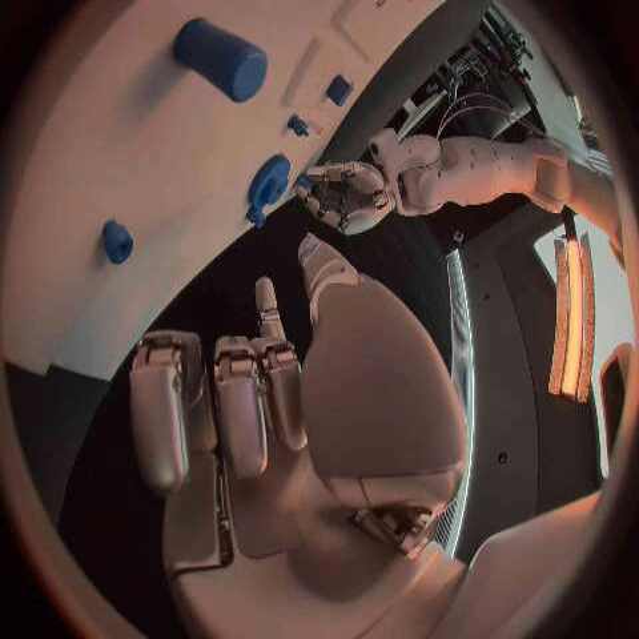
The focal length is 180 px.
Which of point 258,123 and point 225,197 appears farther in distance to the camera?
point 225,197

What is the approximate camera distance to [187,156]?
71mm

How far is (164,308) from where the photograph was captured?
0.17 meters

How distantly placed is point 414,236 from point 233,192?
1.98m

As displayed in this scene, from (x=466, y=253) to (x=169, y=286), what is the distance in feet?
9.23

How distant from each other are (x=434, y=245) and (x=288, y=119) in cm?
244.4

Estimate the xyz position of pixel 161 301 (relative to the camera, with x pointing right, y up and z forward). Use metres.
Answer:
(-0.167, 0.015, 0.152)

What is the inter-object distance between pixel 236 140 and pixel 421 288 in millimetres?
1676

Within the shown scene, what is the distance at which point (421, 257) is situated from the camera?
160.0 cm

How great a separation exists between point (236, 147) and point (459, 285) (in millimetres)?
2406

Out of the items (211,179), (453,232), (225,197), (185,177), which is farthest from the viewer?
(453,232)

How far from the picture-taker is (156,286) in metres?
0.13

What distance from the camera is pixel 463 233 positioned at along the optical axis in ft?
6.15

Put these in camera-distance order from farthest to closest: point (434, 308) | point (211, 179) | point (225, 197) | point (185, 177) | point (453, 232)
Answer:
1. point (453, 232)
2. point (434, 308)
3. point (225, 197)
4. point (211, 179)
5. point (185, 177)

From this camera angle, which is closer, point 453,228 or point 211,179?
point 211,179

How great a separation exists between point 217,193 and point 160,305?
0.12m

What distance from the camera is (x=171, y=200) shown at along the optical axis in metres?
0.09

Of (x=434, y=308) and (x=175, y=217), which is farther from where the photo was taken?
(x=434, y=308)

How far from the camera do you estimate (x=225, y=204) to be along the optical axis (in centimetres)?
15.4

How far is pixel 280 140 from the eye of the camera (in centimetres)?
14.9

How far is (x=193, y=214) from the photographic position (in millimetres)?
121

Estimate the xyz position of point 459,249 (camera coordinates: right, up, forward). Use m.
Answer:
(2.013, 0.776, 1.939)

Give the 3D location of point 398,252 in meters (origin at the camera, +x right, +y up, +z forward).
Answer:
(0.706, 0.453, 1.378)
